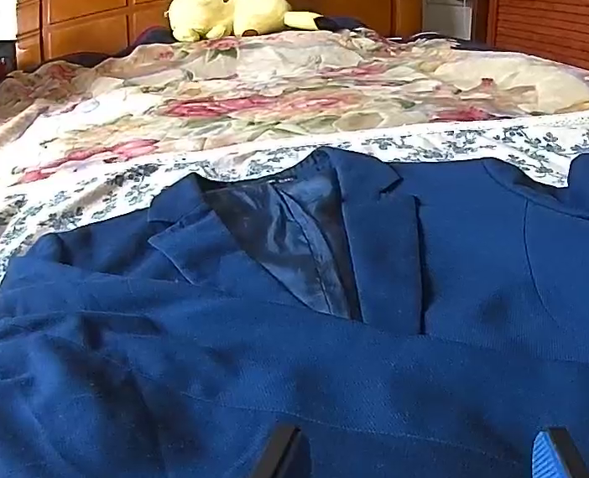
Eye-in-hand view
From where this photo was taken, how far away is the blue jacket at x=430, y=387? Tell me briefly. From the viewpoint of this photo, the blue jacket at x=430, y=387 is 20.3 centimeters away.
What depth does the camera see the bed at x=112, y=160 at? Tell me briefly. From the viewpoint of this photo, the bed at x=112, y=160 is 62.9 centimeters away.
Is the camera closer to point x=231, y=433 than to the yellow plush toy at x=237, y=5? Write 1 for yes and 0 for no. 1
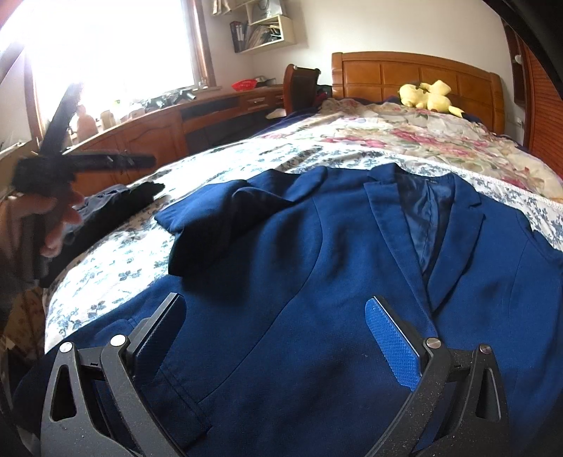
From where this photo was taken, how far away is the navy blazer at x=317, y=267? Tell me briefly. From the viewpoint of this photo, the navy blazer at x=317, y=267 is 19.2 centimeters away.
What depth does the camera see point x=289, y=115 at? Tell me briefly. From the viewpoint of this photo, point x=289, y=115 is 108.4 centimeters away.
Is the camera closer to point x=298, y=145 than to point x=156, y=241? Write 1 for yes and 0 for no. 0
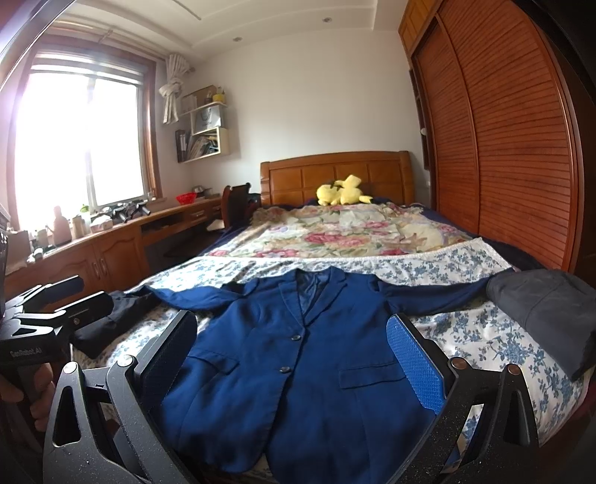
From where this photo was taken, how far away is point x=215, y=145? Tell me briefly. From the viewpoint of this photo, point x=215, y=145 is 206.9 centimeters away.
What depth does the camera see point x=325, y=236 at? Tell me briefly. From the viewpoint of this photo, point x=325, y=236 is 129.8 centimeters away.
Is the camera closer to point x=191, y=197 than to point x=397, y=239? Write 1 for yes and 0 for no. 0
